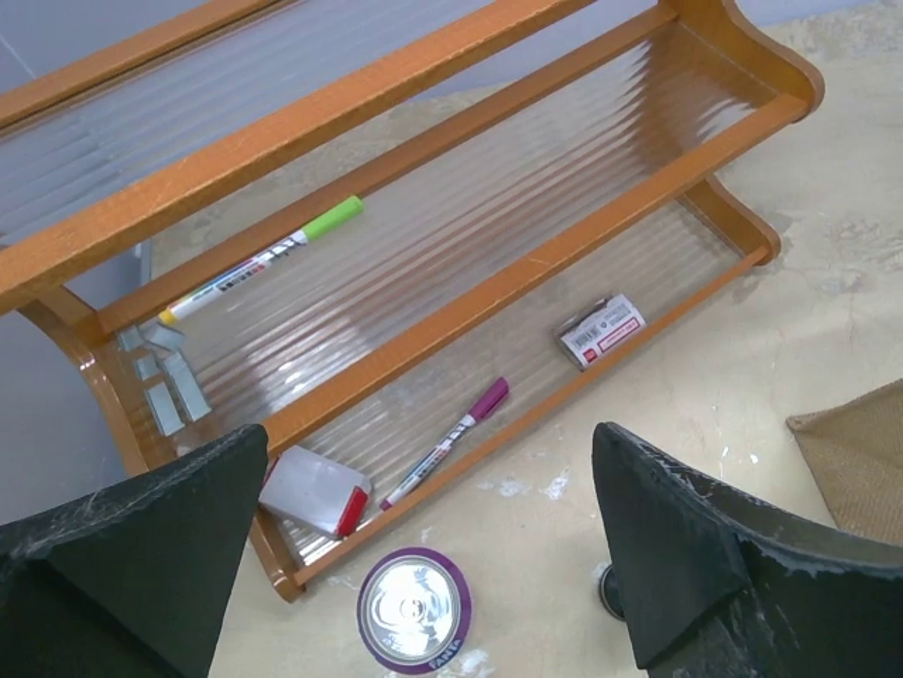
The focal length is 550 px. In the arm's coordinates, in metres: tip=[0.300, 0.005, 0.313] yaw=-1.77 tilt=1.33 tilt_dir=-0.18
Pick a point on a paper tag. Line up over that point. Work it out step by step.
Paper tag: at (615, 321)
Where the gripper would land: (477, 567)
Offset right in the picture ≈ 0.122 m
Offset up in the picture ≈ 0.188 m
Picture right, in the arm's axes = (cos(yaw), sin(yaw)) = (cos(-1.77), sin(-1.77)) = (-0.198, -0.980)
Picture up, in the arm's axes = (-sin(yaw), cos(yaw)) = (0.980, -0.198)
Move = offset right × picture right + offset up × picture up = 0.122 × (-0.198, -0.980) + 0.188 × (0.980, -0.198) = (0.160, -0.157) m
Target = tip + move = (0.300, 0.005) + (0.160, -0.157) = (0.460, -0.152) m
Length of the move = √(0.160² + (-0.157)²) = 0.224 m
Lined up before the move (within 0.02 m)? 0.224 ≥ 0.02, so no
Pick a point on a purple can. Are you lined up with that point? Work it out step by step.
Purple can: at (415, 593)
Where the gripper would land: (477, 567)
Offset right in the picture ≈ -0.029 m
Offset up in the picture ≈ -0.026 m
Picture right, in the arm's axes = (cos(yaw), sin(yaw)) = (cos(-1.77), sin(-1.77)) = (-0.198, -0.980)
Picture up, in the arm's axes = (-sin(yaw), cos(yaw)) = (0.980, -0.198)
Move = offset right × picture right + offset up × picture up = -0.029 × (-0.198, -0.980) + (-0.026) × (0.980, -0.198) = (-0.020, 0.034) m
Target = tip + move = (0.300, 0.005) + (-0.020, 0.034) = (0.280, 0.039) m
Length of the move = √((-0.020)² + 0.034²) = 0.039 m
Lined up (within 0.02 m)? 0.039 ≥ 0.02, so no
